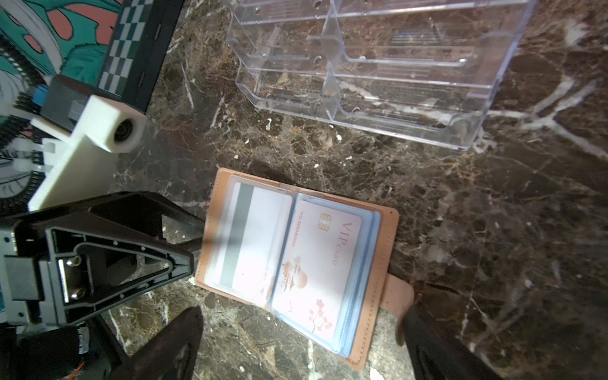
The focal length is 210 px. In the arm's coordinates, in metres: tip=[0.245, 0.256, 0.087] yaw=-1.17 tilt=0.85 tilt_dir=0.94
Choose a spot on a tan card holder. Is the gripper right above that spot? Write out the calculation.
Tan card holder: at (389, 293)
Spot straight below the gripper: (346, 293)
Offset right in the image ≈ 0.028 m
Offset up in the image ≈ 0.000 m
Image right, in the arm's axes = (cos(yaw), sin(yaw)) = (cos(-1.17), sin(-1.17)) = (0.390, -0.921)
Image up, in the arm's axes = (-sin(yaw), cos(yaw)) = (0.921, 0.390)
Move = offset right * image right + offset up * image up = 0.028 * (0.390, -0.921) + 0.000 * (0.921, 0.390) = (0.011, -0.026) m
New position = tip + move = (0.245, 0.256) + (0.011, -0.026) = (0.256, 0.230) m
Distance to move = sqrt(0.011^2 + (-0.026)^2) = 0.028 m
Lined up (within 0.02 m)? 0.028 >= 0.02, so no
